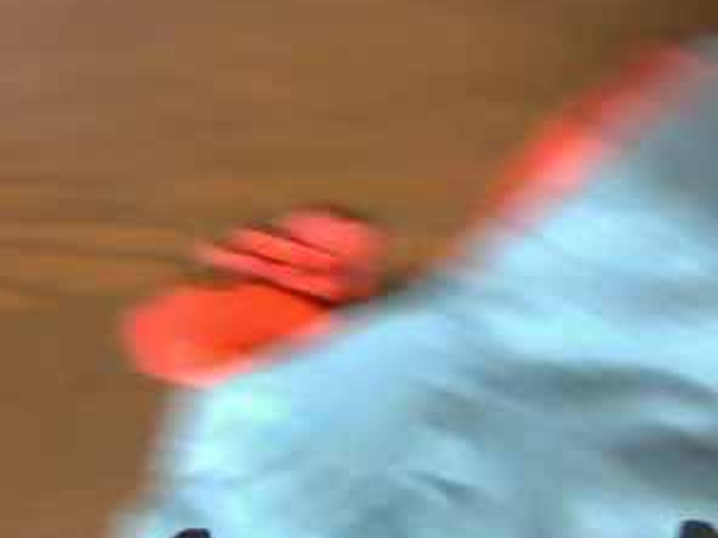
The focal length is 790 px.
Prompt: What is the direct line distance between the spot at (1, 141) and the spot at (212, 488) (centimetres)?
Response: approx 19.0 centimetres

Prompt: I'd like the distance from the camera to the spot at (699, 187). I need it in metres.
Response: Close to 0.262 metres.

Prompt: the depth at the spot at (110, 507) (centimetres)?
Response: Looks like 32.4 centimetres.

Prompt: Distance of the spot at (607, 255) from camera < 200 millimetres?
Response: no

